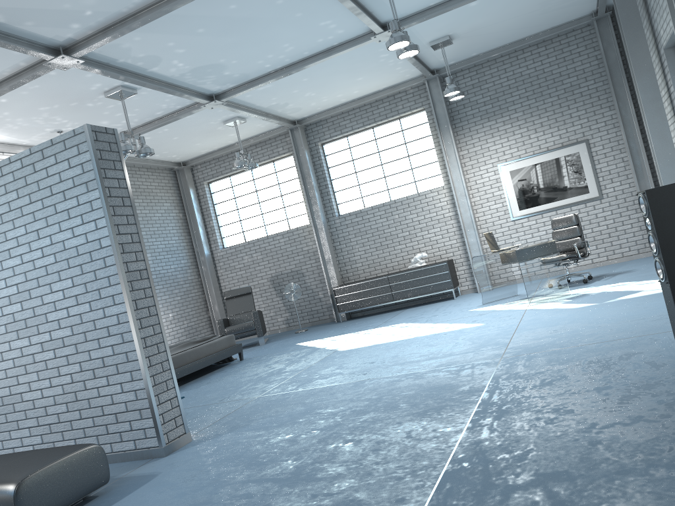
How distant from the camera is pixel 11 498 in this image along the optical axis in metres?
3.14

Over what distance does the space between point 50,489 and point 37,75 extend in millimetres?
4849

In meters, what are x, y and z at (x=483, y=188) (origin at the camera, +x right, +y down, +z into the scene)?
(2.59, -1.15, 10.37)

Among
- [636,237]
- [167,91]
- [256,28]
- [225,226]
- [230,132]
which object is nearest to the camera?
[256,28]

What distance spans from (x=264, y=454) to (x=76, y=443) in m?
1.82

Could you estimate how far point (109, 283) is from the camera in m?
4.32

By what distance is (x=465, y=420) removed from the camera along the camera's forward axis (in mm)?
3375

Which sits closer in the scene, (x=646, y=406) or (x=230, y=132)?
(x=646, y=406)

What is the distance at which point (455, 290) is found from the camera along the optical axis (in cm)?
1068

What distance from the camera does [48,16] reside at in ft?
18.2

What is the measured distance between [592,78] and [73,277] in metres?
8.59

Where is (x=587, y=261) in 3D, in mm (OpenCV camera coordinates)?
(4195, 138, 9803)

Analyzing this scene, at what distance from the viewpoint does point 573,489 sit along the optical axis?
2229 millimetres

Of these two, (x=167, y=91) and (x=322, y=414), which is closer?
(x=322, y=414)

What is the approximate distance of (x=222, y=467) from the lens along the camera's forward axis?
3.63 m

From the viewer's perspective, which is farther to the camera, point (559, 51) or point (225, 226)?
point (225, 226)

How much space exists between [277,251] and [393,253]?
2483 mm

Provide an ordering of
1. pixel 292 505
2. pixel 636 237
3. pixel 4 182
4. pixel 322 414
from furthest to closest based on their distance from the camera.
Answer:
pixel 636 237, pixel 4 182, pixel 322 414, pixel 292 505

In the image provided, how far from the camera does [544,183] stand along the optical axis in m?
9.96

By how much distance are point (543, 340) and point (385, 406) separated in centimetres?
173

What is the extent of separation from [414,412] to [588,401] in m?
1.09

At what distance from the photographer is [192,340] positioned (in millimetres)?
8509

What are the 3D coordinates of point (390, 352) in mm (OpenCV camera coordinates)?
(578, 1081, 6367)
